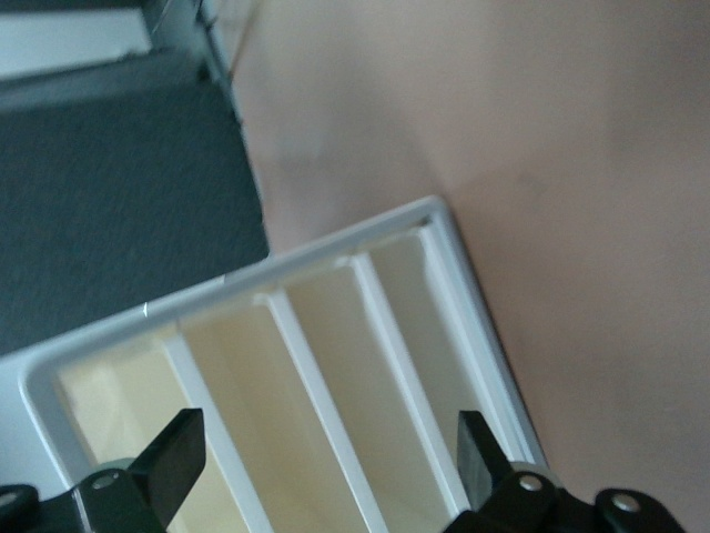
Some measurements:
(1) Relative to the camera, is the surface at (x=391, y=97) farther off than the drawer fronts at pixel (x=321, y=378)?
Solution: Yes
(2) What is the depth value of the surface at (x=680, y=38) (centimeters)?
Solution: The surface at (x=680, y=38) sits about 18.8 centimeters away.
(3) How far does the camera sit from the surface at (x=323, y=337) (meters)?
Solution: The surface at (x=323, y=337) sits about 0.316 meters away.
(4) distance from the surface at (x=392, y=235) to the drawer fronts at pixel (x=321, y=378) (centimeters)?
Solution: 11.9 centimeters or so.
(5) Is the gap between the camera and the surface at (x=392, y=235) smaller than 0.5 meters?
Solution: Yes
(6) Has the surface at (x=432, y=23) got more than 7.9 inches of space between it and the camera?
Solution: Yes
